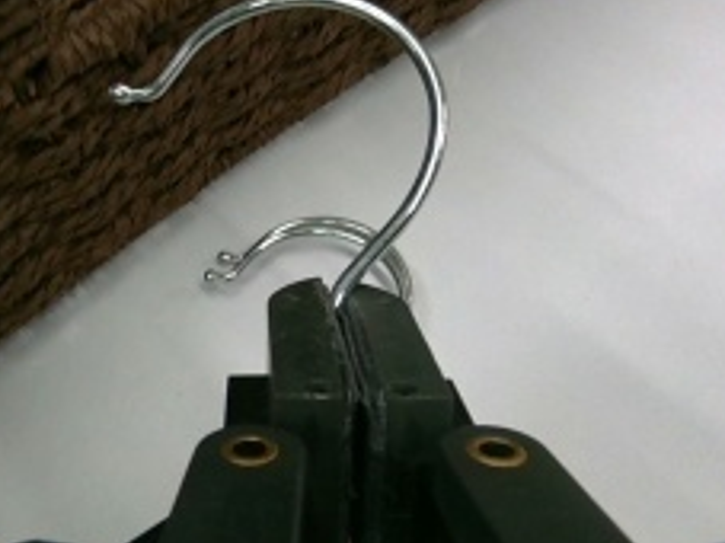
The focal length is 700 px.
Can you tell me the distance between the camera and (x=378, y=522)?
3.20 inches

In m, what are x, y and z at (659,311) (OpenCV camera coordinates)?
(0.072, 0.010, 0.179)

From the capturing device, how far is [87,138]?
0.476 feet

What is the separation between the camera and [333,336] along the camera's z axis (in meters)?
0.09

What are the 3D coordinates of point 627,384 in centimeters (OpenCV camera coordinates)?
(6.1, 2.7, 17.0)

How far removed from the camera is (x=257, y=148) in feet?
0.66

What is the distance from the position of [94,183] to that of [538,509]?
0.13m

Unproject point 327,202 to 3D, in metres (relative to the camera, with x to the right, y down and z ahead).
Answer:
(-0.011, -0.019, 0.198)

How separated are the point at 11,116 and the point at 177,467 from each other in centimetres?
8.8

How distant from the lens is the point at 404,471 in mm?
80

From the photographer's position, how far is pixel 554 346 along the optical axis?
0.575 ft

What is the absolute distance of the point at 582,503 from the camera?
0.214ft

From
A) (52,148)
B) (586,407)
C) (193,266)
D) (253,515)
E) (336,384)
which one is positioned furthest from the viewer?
(193,266)

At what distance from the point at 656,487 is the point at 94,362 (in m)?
0.14

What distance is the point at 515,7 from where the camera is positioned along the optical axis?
9.19 inches

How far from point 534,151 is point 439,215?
35mm

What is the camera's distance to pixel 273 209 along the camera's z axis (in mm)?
198

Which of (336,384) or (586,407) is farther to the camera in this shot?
(586,407)

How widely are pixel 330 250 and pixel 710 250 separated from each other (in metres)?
0.10

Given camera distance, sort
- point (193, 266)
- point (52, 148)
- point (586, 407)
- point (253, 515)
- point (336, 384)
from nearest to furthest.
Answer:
point (253, 515) → point (336, 384) → point (52, 148) → point (586, 407) → point (193, 266)

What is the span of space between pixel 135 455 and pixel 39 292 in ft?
0.15

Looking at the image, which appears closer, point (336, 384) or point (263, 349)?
point (336, 384)

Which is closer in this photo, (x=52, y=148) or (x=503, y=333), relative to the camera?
(x=52, y=148)
